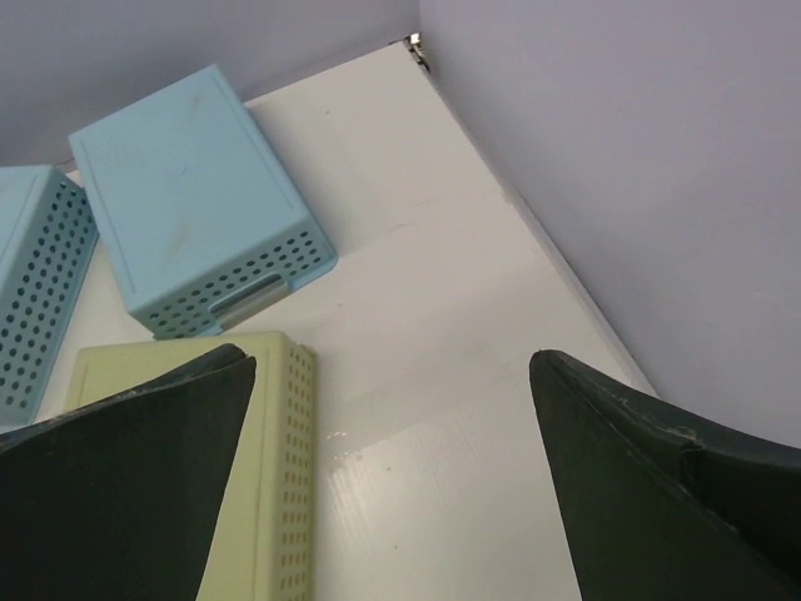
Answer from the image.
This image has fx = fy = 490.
[INFO] Euclidean distance to the yellow-green perforated basket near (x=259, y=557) from fingertips: 10.1in.
